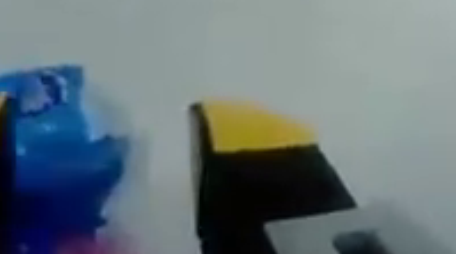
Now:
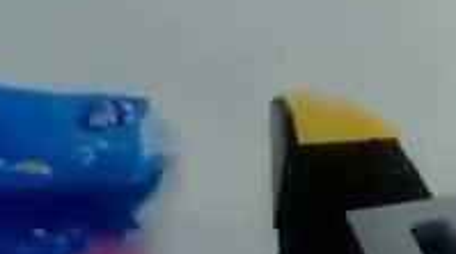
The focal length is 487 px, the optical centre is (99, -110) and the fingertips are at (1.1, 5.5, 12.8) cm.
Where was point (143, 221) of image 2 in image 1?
[111, 216]
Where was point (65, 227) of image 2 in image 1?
[26, 234]
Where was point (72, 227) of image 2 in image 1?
[33, 233]
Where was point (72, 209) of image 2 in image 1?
[33, 212]
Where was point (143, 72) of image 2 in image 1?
[65, 39]
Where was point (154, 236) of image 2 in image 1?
[132, 232]
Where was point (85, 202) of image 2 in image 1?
[47, 202]
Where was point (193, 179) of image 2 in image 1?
[157, 160]
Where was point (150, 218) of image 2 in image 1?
[119, 212]
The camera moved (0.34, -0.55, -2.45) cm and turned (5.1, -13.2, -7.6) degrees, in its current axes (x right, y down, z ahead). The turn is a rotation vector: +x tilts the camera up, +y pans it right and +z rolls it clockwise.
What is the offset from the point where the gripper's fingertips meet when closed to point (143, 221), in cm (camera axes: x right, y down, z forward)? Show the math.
Match in image 1: (111, 216)
Lens distortion: too large to triangulate
Depth ≈ 14.9 cm
Right of the camera ≈ 1.6 cm
Down from the camera ≈ 12.3 cm
Offset = (right, down, depth) - fingertips = (1.6, 12.3, 14.9) - (1.1, 5.5, 12.8) = (0.5, 6.8, 2.1) cm
If I closed now, would that point be between the fingertips? no
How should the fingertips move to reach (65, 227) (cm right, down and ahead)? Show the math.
Match in image 1: (26, 234)
Lens distortion: too large to triangulate
Depth ≈ 13.5 cm
Right of the camera ≈ -1.2 cm
Down from the camera ≈ 11.4 cm
Offset = (right, down, depth) - fingertips = (-1.2, 11.4, 13.5) - (1.1, 5.5, 12.8) = (-2.3, 5.9, 0.7) cm
If I closed now, would that point be between the fingertips? no
